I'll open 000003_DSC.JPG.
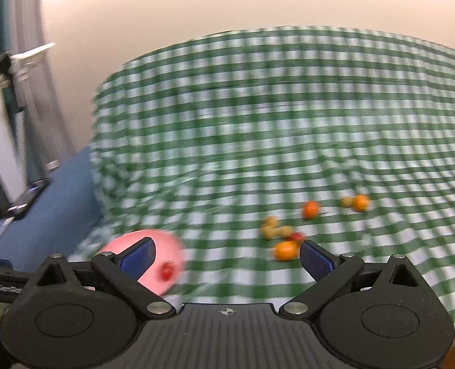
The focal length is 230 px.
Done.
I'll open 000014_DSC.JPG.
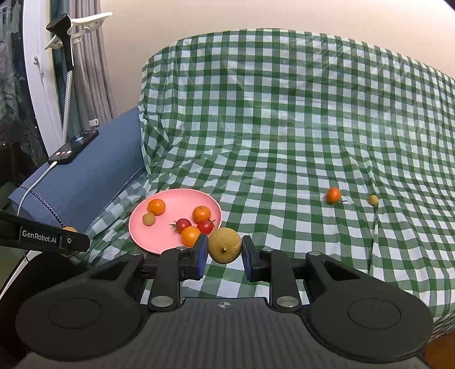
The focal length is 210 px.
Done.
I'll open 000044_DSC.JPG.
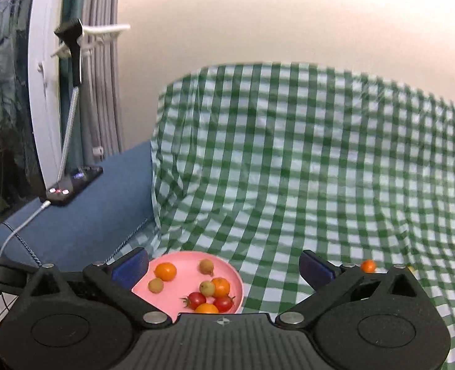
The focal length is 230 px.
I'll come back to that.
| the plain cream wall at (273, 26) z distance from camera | 715 mm |
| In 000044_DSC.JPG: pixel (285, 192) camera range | 689 mm |
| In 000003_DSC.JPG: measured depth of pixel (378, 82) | 633 mm |
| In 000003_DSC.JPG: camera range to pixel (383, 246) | 357 mm |
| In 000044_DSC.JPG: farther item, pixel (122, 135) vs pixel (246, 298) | pixel (122, 135) |
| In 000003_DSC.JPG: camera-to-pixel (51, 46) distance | 750 mm |
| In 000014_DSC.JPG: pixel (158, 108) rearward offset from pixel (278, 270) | 604 mm |
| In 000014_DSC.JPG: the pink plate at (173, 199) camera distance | 500 mm |
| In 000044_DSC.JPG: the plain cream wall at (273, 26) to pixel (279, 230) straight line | 732 mm |
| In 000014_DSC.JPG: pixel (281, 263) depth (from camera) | 85 mm |
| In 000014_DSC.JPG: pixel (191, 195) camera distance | 501 mm |
